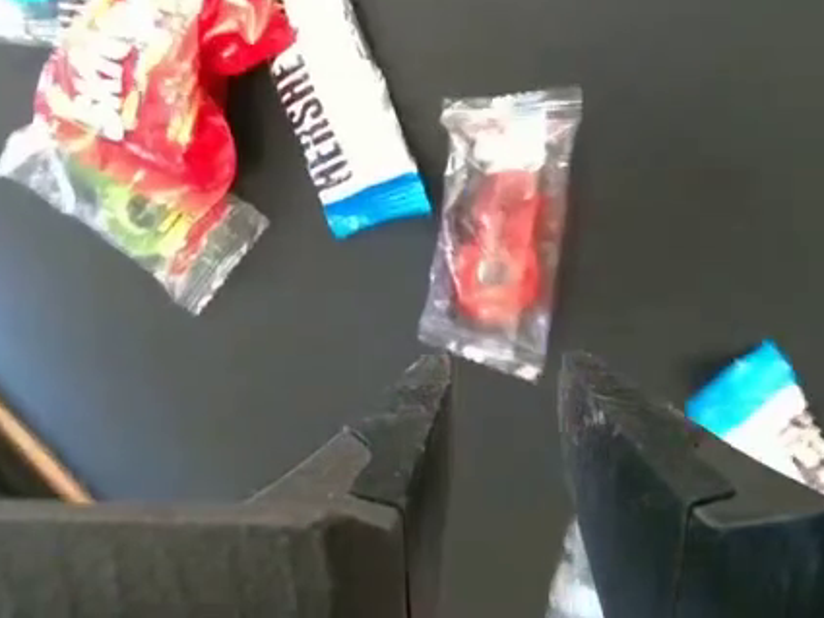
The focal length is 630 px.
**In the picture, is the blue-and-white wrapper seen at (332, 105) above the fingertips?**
yes

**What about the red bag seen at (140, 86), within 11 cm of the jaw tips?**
no

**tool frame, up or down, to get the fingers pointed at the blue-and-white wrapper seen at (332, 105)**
up

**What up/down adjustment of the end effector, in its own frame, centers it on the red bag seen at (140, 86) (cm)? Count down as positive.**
-4.5

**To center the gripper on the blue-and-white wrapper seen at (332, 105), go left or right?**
left

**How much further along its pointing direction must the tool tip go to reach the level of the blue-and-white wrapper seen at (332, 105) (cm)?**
8.5

